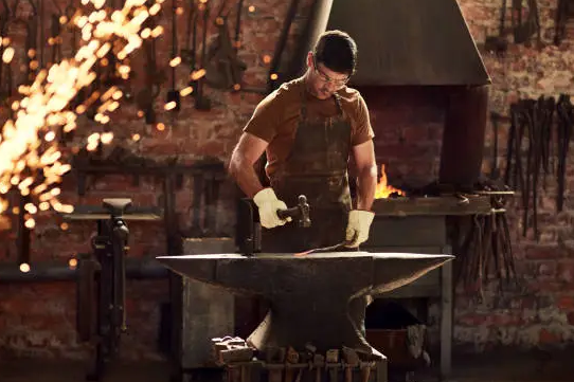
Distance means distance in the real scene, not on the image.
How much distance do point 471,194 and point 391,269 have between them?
329 cm

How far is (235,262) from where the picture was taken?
6.11 m

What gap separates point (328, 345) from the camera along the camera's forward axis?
623 cm

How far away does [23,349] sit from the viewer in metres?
9.93

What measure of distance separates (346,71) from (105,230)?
2.74 m

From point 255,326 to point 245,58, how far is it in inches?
62.8

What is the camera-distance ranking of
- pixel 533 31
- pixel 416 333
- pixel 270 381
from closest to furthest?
pixel 270 381 < pixel 416 333 < pixel 533 31

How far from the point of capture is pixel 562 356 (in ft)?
34.2

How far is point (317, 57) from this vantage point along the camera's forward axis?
6.46m

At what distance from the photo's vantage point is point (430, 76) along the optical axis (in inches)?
365

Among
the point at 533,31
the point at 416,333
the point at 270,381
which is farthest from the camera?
the point at 533,31

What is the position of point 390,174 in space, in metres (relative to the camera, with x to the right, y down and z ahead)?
(0.62, -0.10, 10.16)

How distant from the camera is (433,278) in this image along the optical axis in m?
9.38

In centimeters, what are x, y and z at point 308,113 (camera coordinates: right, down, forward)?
(9, -31, 670)

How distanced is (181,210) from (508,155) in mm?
2034

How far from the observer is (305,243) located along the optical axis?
6886mm

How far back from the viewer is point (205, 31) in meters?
9.96

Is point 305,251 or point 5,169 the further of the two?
point 5,169

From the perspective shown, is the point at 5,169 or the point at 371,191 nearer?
the point at 371,191

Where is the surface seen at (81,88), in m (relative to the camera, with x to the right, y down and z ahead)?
(-1.20, -0.60, 9.83)

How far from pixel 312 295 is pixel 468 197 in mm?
3352

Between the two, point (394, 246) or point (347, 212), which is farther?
point (394, 246)

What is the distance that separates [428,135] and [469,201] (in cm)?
95
